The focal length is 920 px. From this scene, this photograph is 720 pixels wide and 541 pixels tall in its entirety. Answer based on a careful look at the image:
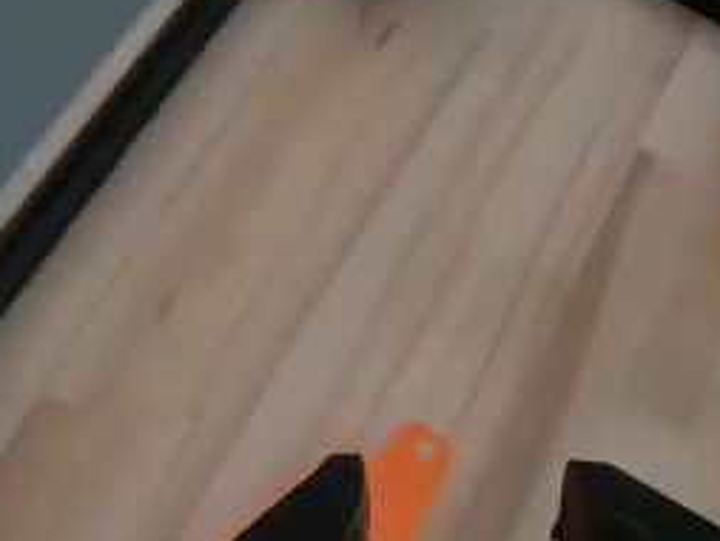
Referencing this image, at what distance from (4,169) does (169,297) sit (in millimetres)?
1058

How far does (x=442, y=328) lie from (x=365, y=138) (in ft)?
0.399

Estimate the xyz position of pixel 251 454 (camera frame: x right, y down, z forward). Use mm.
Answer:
(-53, 91, 452)

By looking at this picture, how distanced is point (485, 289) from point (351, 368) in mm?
89

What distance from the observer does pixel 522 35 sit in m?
0.584

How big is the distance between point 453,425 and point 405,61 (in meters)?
0.225

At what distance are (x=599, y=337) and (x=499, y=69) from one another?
7.01 inches

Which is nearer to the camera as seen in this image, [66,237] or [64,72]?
[66,237]

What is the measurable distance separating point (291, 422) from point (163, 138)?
17.5cm

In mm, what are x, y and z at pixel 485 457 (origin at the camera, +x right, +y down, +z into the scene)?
(65, 96, 467)

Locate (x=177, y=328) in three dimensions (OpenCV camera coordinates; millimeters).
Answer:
(-93, 31, 473)

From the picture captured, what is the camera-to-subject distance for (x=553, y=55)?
1.905 feet

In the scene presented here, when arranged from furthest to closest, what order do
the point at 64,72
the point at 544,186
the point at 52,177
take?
the point at 64,72
the point at 544,186
the point at 52,177

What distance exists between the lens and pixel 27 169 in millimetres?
488

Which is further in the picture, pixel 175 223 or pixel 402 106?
pixel 402 106

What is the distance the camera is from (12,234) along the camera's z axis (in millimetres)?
474

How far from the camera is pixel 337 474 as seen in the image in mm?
98

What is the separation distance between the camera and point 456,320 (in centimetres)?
49.7

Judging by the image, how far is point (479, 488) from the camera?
460 millimetres

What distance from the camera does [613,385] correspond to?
494 millimetres

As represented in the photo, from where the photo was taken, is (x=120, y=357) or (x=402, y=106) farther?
(x=402, y=106)

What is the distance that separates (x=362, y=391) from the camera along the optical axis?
0.473 metres

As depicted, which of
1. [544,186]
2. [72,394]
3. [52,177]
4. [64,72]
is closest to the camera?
[72,394]
